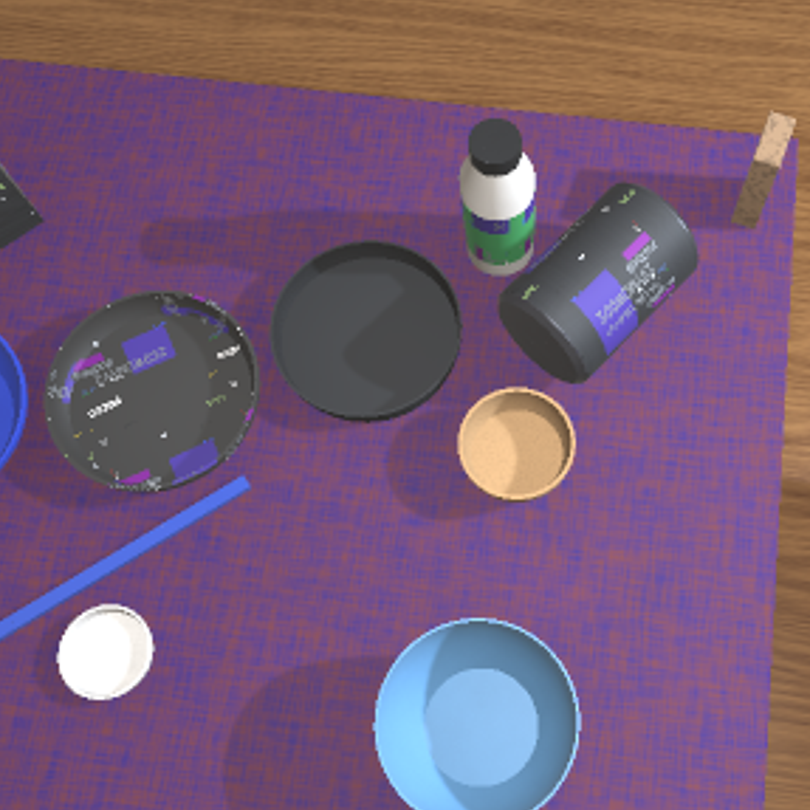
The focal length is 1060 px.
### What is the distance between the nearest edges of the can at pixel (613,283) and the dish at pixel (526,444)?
1.7 cm

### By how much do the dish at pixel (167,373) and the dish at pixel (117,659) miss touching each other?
6.8 cm

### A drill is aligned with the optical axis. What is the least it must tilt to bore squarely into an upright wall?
69 deg

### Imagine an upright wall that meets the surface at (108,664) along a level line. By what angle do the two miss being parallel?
90 deg

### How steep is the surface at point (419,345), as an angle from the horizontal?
0 deg

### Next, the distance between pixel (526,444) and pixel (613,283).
11.3 cm

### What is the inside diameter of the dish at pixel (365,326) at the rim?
11.8 cm

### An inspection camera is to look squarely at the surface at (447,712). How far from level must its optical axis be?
90 deg

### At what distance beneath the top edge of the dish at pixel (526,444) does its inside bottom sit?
2.1 cm

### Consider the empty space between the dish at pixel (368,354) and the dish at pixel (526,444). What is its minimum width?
2.9 cm

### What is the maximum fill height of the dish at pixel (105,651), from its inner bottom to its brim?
0.7 cm

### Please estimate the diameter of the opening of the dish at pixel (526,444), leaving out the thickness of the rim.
6.5 cm

